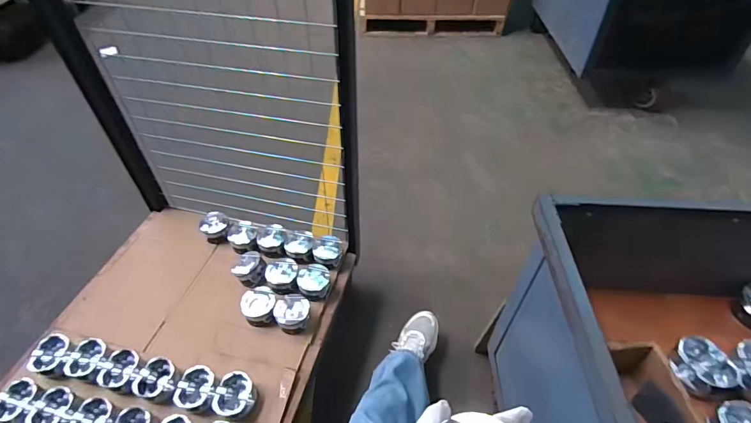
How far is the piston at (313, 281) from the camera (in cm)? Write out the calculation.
Endpoints: (313, 263), (313, 299)
Actual size ≈ 9.8 cm
Size in pixels = 299 − 263 = 36 px
Focal length ≈ 400 px
Depth = focal length × actual size ÷ size in pixels = 400 × 9.8 ÷ 36 = 108.9 cm
